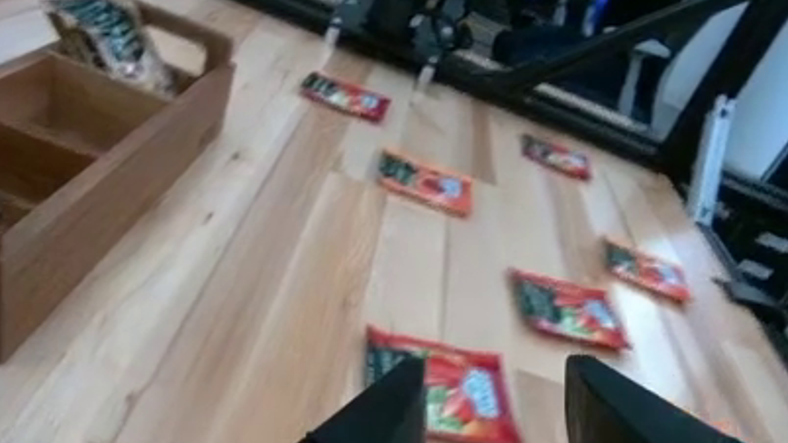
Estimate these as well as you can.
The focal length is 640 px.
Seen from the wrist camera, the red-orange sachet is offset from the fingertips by 0.7 cm left.
